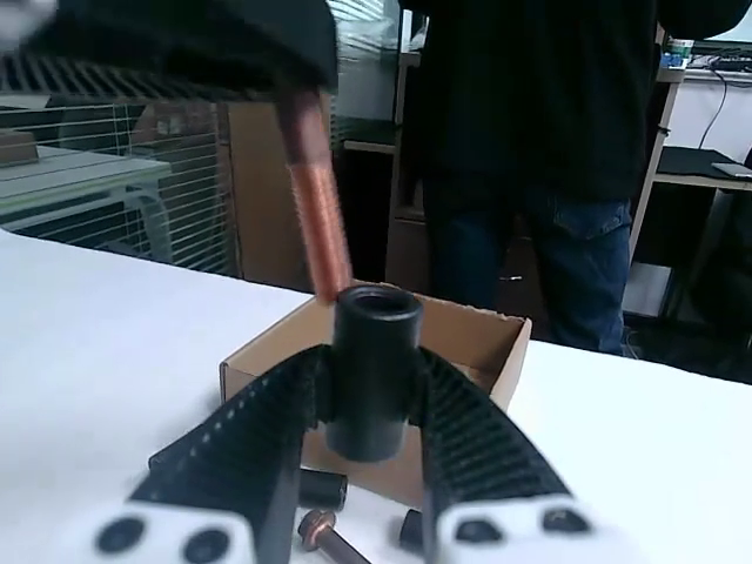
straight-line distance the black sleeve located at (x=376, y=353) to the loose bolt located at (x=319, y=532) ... 7 inches
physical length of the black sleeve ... 2 inches
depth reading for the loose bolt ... 11 inches
